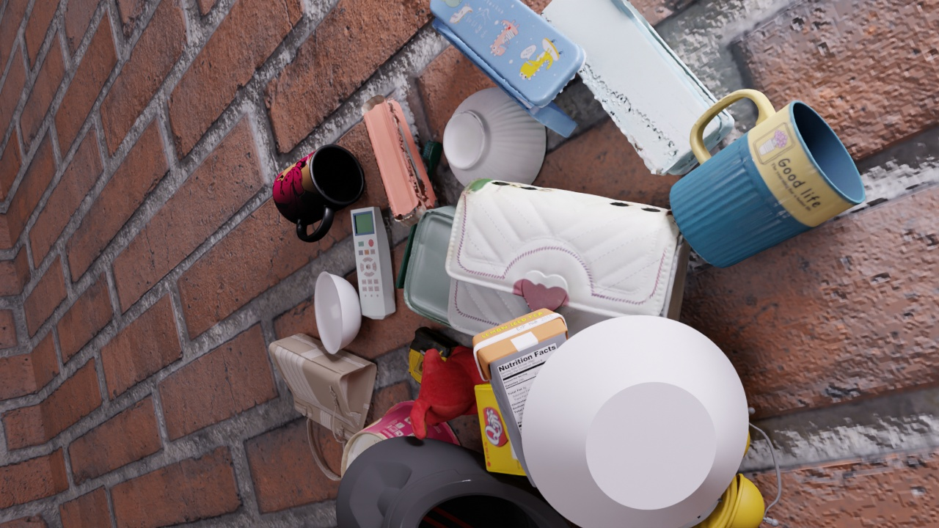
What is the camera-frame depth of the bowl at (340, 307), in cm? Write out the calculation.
Edges: (324, 271), (336, 352)
Real span parallel to the image plane ≈ 11.1 cm
Span in pixels = sqrt((336 - 324)^2 + (352 - 271)^2) = 82 px
Focal length ≈ 670 px
Distance from the camera = focal length * real span / span in pixels = 670 * 11.1 / 82 = 90.7 cm
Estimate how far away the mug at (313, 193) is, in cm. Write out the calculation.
Edges: (283, 216), (358, 160)
Real span parallel to the image plane ≈ 12.3 cm
Span in pixels = sqrt((358 - 283)^2 + (216 - 160)^2) = 94 px
Distance from the camera = focal length * real span / span in pixels = 670 * 12.3 / 94 = 87.7 cm
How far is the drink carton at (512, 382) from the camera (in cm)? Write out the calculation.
Edges: (559, 313), (523, 473)
Real span parallel to the image plane ≈ 13.1 cm
Span in pixels = sqrt((559 - 523)^2 + (473 - 313)^2) = 164 px
Distance from the camera = focal length * real span / span in pixels = 670 * 13.1 / 164 = 53.5 cm
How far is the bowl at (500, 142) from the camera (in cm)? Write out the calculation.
Edges: (442, 136), (546, 136)
Real span parallel to the image plane ≈ 10.7 cm
Span in pixels = 546 - 442 = 104 px
Distance from the camera = focal length * real span / span in pixels = 670 * 10.7 / 104 = 68.9 cm
